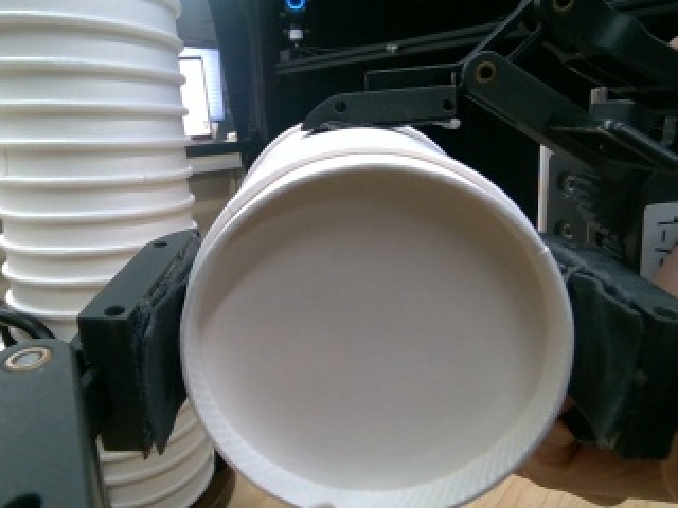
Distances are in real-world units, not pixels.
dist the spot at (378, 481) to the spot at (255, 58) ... 1.39 m
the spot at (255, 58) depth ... 1.31 m
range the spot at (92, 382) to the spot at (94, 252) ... 0.13 m
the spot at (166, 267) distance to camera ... 0.08 m
